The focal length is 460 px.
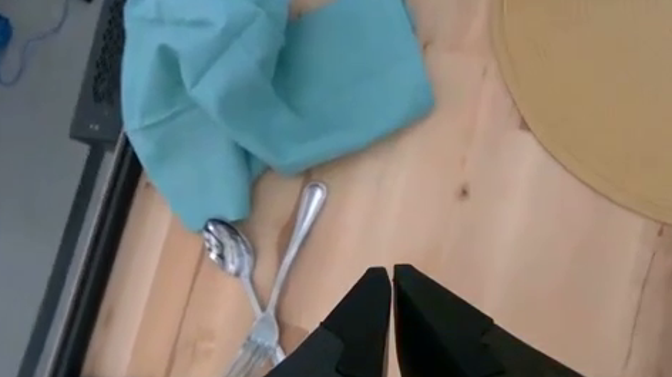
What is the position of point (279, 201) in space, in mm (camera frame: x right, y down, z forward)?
(-51, 12, 426)

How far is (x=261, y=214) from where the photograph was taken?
429 millimetres

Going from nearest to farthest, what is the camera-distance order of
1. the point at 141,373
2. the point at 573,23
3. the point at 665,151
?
the point at 665,151
the point at 573,23
the point at 141,373

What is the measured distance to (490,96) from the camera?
38.2cm

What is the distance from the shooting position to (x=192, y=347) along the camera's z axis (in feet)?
1.395

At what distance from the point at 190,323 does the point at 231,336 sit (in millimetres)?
46

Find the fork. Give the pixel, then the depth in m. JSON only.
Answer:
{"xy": [266, 330], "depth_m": 0.399}

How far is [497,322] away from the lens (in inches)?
13.59

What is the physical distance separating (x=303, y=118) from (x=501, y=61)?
17.6 cm

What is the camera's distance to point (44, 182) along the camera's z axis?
64.29 inches

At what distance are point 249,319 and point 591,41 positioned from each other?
36.8 cm

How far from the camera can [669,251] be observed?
1.040ft

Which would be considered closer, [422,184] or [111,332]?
[422,184]

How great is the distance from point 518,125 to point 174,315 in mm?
354

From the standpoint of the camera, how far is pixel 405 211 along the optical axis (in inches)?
15.19

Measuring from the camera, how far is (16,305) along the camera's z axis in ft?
5.144

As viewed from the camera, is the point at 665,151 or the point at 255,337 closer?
the point at 665,151

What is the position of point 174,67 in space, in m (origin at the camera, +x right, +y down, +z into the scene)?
(-0.139, -0.104, 0.405)
